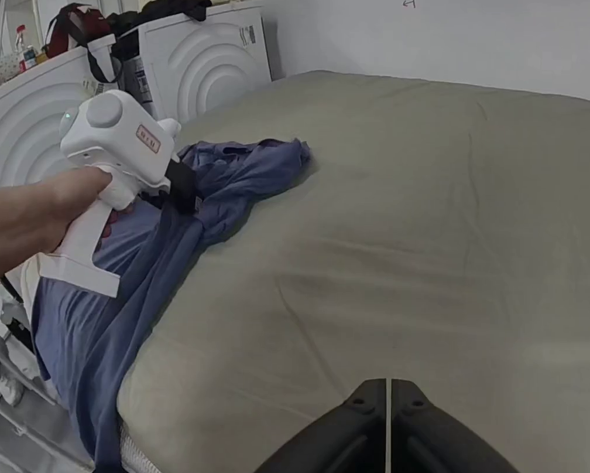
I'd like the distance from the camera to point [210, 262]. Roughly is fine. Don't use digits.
Thirty-eight centimetres
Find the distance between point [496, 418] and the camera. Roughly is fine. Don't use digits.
Seventeen centimetres
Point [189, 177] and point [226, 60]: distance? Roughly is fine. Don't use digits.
Ninety-five centimetres
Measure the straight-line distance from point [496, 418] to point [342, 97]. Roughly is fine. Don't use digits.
Eighty-three centimetres
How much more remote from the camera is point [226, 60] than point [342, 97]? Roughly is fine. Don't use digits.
Thirty-one centimetres
